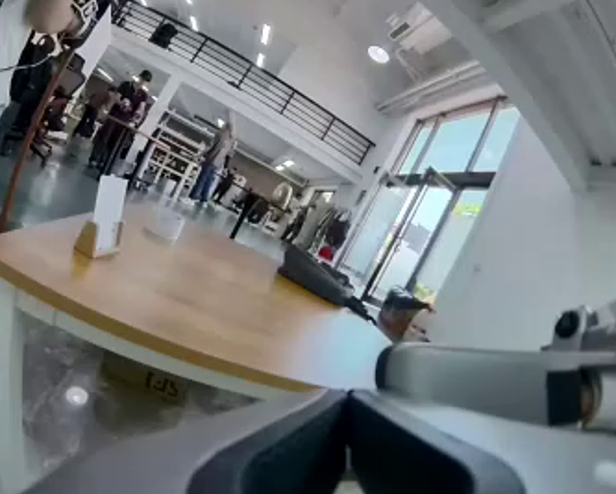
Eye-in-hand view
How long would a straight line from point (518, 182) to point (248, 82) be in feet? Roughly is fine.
That's roughly 17 feet.

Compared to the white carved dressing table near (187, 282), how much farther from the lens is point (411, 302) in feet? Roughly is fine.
I can't answer that: there isn't a white carved dressing table in the photo.

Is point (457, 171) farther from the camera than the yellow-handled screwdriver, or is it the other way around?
The camera can't see the yellow-handled screwdriver from here.

